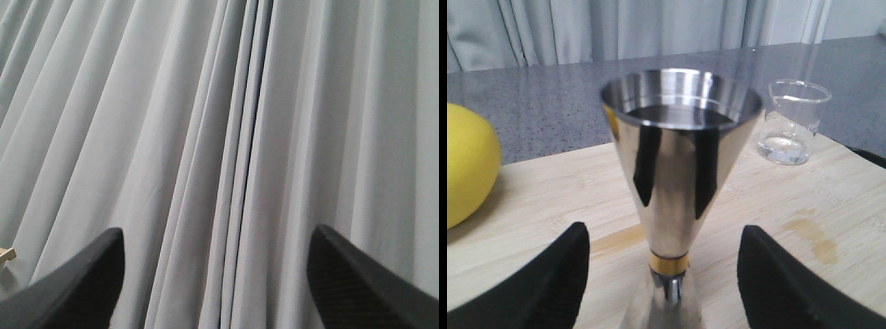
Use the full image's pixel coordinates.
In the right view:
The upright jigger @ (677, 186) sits 8.6 cm from the camera.
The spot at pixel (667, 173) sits 8.3 cm from the camera.
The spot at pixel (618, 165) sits 27.6 cm from the camera.
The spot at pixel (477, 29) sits 49.1 cm from the camera.
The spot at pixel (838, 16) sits 90.0 cm from the camera.
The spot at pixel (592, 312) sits 16.3 cm from the camera.
